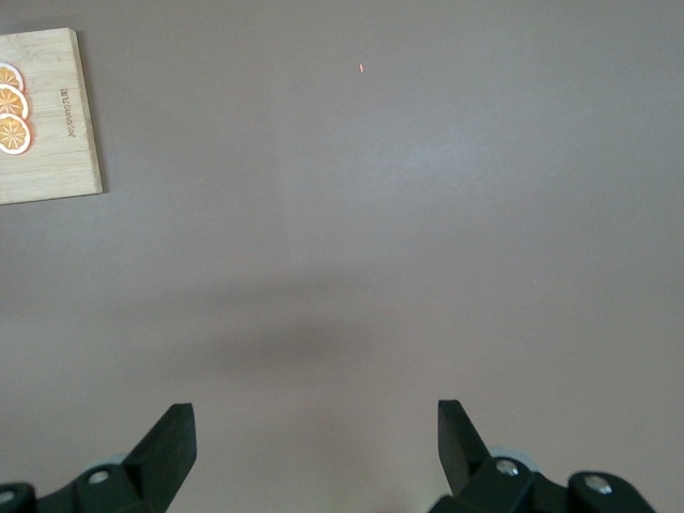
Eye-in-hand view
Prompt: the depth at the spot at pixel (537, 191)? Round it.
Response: 62cm.

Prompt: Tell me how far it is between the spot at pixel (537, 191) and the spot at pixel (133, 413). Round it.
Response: 74cm.

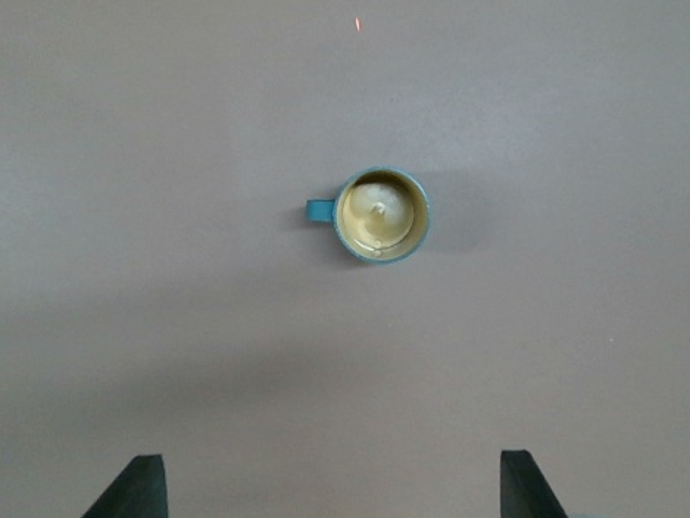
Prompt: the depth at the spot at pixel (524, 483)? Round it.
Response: 13cm.

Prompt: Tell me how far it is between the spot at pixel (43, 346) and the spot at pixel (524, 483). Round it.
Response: 59cm.

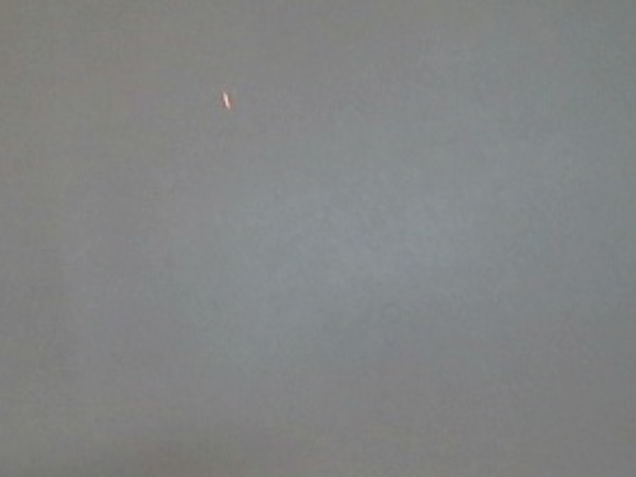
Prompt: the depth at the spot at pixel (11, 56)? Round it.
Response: 62cm.

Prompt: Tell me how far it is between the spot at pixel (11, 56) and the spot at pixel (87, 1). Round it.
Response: 7cm.

